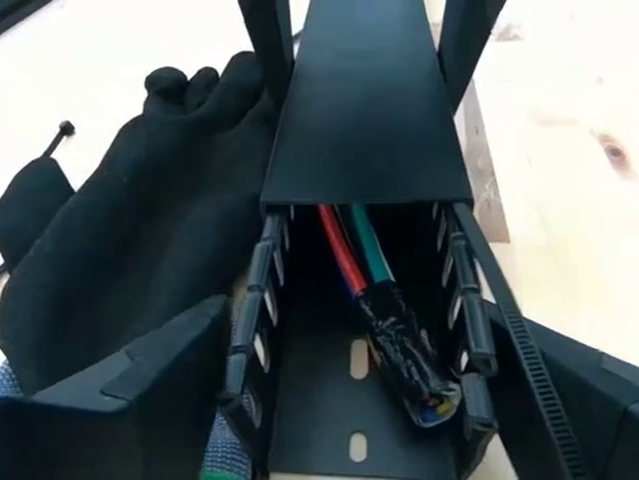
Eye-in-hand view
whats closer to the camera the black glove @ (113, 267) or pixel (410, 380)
pixel (410, 380)
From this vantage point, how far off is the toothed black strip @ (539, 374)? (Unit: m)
around 0.078 metres
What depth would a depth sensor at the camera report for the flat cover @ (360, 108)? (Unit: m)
around 0.133 metres
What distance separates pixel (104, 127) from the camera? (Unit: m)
around 0.229 metres
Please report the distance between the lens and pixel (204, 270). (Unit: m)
around 0.137 metres
